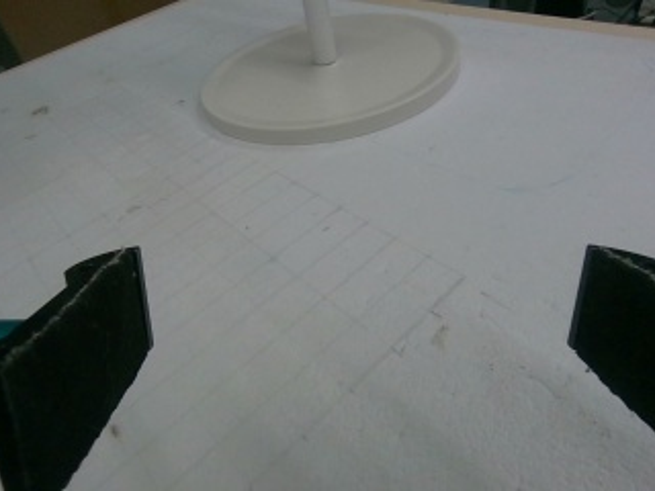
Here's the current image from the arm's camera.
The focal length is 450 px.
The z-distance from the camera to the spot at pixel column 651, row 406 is 0.077 m.
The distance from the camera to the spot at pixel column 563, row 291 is 0.182 m.
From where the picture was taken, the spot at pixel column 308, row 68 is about 0.355 m away.
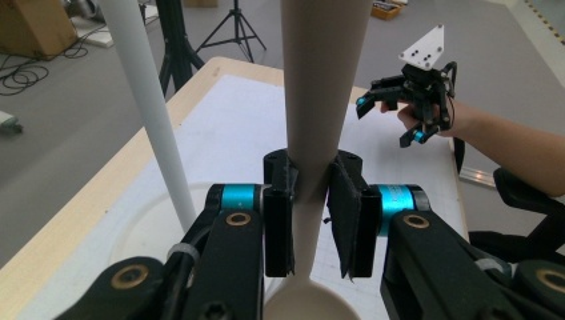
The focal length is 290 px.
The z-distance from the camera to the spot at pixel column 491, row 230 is 1.210 m.
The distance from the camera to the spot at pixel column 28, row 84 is 1.585 m.
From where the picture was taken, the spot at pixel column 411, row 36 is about 2.320 m away.
